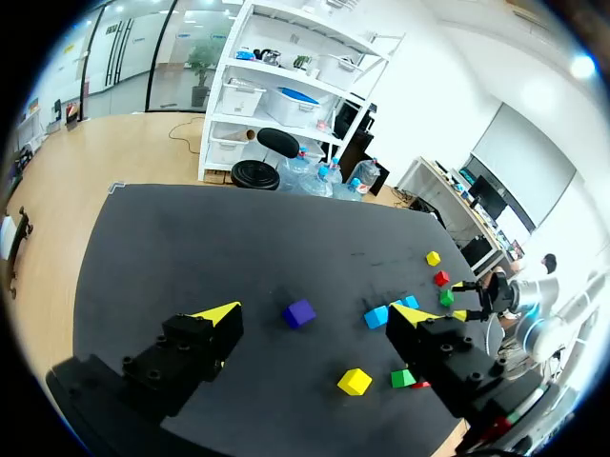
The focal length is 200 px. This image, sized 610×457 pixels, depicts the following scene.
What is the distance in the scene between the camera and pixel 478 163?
2.42 metres

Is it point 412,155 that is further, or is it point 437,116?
point 412,155

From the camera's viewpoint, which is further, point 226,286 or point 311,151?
point 311,151

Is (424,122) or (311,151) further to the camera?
(424,122)

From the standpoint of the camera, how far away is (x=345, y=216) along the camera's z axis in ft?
1.68

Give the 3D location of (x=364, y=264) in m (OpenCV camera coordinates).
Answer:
(0.107, 0.068, 0.418)

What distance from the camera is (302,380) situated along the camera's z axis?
215 mm

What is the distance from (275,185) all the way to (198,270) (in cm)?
101.8

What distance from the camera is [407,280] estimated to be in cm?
44.4

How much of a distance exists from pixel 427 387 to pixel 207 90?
3616 millimetres

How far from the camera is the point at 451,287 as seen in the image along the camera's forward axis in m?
0.51

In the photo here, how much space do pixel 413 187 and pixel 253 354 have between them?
11.305 ft

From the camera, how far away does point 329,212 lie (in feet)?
1.61

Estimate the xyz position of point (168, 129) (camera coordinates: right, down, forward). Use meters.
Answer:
(-1.812, -1.287, 1.745)

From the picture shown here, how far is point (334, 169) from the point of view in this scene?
4.950 feet

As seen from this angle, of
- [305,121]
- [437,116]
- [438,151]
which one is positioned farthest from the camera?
[438,151]

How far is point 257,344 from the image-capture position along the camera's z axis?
9.00 inches

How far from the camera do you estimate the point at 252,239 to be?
1.119ft

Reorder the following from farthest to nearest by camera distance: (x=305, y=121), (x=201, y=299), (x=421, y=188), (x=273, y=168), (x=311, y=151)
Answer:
(x=421, y=188) → (x=311, y=151) → (x=305, y=121) → (x=273, y=168) → (x=201, y=299)

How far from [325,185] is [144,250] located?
3.976 ft

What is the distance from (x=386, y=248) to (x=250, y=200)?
35.1cm

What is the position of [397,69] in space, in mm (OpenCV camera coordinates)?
(958, -1870, 1584)

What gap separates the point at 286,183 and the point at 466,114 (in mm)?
3015
